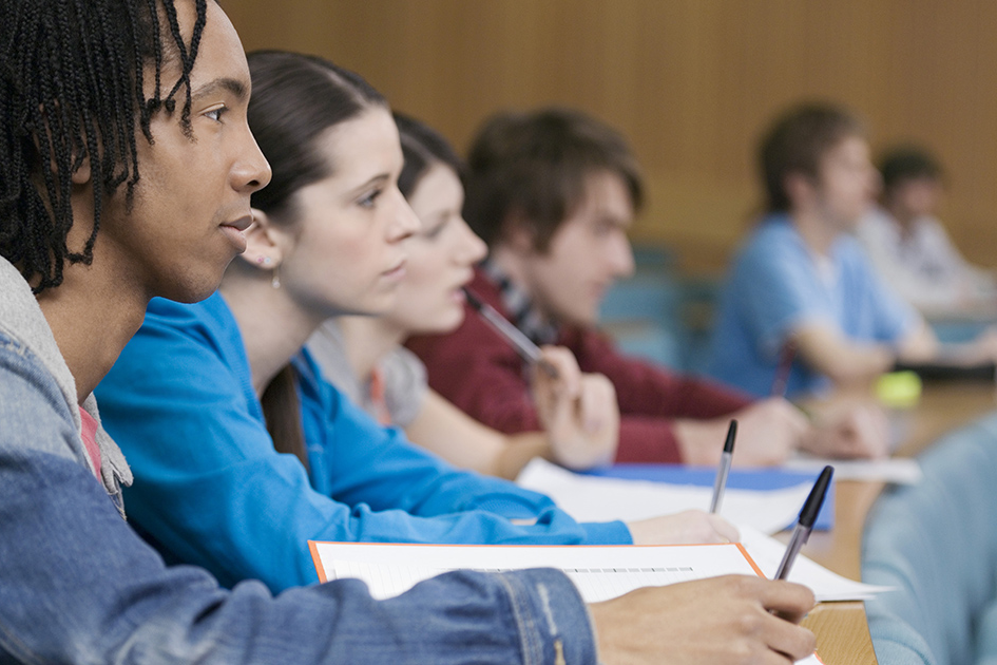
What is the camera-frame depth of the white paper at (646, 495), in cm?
333.9
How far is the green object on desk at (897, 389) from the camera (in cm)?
448.3
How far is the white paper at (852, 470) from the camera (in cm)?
358.4
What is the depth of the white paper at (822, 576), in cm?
307.6
